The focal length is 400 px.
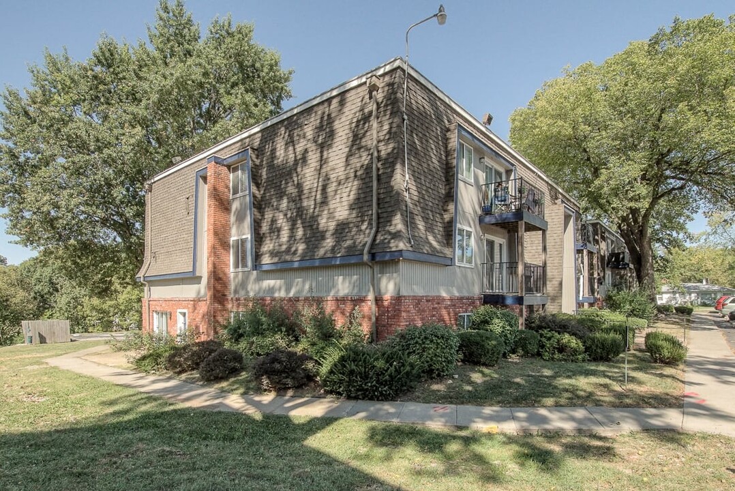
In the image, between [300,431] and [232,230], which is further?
[232,230]

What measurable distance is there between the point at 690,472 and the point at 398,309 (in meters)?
6.49

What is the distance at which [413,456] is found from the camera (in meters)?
5.29

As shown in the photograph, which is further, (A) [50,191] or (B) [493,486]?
(A) [50,191]

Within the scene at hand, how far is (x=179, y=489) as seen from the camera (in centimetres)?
430

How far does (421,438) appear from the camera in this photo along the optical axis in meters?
5.89

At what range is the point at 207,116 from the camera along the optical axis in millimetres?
27719

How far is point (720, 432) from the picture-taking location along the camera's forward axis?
6078mm

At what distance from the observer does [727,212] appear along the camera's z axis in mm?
26625

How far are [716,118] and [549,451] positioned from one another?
22546 mm

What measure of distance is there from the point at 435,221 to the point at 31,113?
24.2 m

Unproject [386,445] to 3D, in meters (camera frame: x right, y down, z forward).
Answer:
(0.27, 2.84, 5.66)

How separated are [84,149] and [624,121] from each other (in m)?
29.7

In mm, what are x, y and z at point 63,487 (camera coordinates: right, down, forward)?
(-3349, 2659, 4391)

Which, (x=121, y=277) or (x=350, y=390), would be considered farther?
(x=121, y=277)

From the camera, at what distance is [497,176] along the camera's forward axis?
16.4m

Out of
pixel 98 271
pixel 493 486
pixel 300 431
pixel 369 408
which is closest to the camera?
pixel 493 486

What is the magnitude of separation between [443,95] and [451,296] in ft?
21.4

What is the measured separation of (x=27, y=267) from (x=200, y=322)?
60233 mm

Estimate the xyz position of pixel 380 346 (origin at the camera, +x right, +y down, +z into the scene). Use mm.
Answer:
(320, 2421, 9609)

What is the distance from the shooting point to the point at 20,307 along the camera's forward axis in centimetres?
3834

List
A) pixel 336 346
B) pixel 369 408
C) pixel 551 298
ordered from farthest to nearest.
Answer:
1. pixel 551 298
2. pixel 336 346
3. pixel 369 408

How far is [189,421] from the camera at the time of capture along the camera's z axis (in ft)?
22.3
